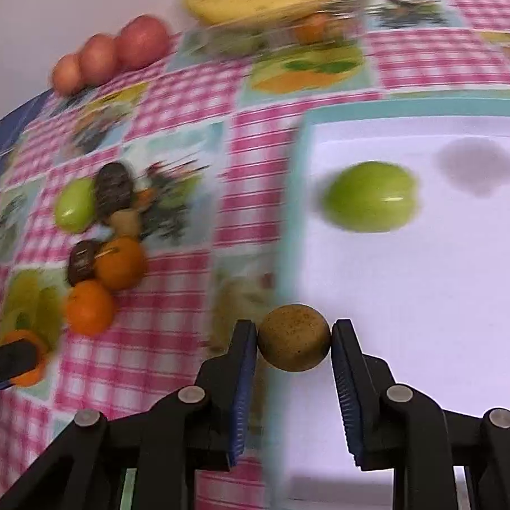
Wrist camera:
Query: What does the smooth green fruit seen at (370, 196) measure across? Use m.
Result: 0.049 m
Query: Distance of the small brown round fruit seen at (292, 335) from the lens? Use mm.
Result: 113 mm
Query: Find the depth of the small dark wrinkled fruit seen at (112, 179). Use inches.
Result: 9.6 in
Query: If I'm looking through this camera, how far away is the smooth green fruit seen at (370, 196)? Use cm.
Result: 16.6 cm
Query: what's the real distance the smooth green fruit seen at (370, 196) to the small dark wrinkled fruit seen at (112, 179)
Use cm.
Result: 19.9 cm
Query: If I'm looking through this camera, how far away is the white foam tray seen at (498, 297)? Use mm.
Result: 154 mm
